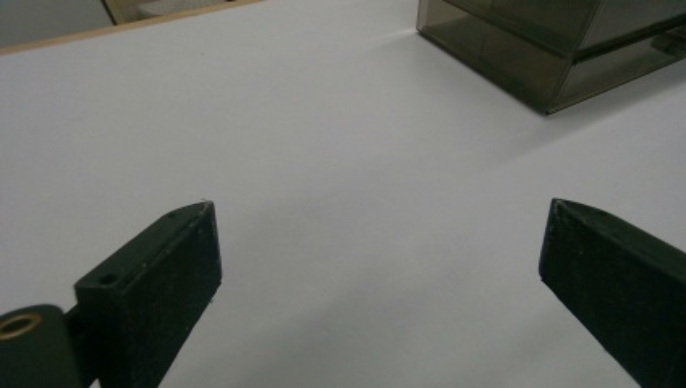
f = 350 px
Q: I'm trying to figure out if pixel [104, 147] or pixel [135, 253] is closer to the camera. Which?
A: pixel [135, 253]
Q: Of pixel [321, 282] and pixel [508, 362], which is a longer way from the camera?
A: pixel [321, 282]
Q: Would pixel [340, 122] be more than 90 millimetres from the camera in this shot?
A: Yes.
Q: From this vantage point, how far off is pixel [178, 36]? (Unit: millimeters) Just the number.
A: 299
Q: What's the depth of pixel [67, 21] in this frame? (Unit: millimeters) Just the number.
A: 1042
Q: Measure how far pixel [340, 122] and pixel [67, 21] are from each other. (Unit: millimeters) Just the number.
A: 1263
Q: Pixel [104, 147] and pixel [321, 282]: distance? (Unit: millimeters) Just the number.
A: 157
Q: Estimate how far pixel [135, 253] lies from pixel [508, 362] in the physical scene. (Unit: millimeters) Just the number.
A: 120
